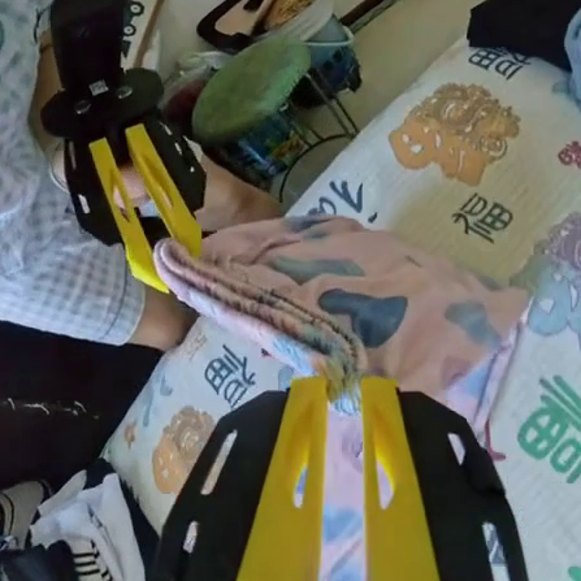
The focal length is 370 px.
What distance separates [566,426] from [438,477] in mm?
317

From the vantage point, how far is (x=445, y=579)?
48mm

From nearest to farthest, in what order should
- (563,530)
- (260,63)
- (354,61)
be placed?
1. (563,530)
2. (260,63)
3. (354,61)

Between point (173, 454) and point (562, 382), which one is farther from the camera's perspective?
point (173, 454)

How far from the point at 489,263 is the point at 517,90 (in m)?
0.285

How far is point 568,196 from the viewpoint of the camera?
34.8 cm

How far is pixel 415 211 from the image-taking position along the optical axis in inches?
17.32

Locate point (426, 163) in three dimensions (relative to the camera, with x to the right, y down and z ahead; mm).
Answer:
(170, -173, 457)

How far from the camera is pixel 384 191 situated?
0.472m

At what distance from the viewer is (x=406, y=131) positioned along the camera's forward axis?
491mm

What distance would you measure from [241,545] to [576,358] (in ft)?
1.222

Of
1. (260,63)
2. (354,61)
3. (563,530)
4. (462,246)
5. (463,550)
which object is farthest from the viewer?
(354,61)

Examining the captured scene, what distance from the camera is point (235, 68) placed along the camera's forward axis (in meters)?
0.809

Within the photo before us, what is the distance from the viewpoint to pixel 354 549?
0.330 m

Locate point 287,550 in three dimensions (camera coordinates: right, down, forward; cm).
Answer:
(-0.2, 4.9, 5.9)

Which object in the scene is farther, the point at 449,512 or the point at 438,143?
the point at 438,143

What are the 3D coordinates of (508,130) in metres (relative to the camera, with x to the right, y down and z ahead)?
(0.269, -0.226, 0.416)

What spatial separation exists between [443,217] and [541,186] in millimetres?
126

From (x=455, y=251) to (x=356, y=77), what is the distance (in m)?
1.096

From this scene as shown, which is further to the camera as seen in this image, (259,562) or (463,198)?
(463,198)

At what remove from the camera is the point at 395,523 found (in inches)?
2.42

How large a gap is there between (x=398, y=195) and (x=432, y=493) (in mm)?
439

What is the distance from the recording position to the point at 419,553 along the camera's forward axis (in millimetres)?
54
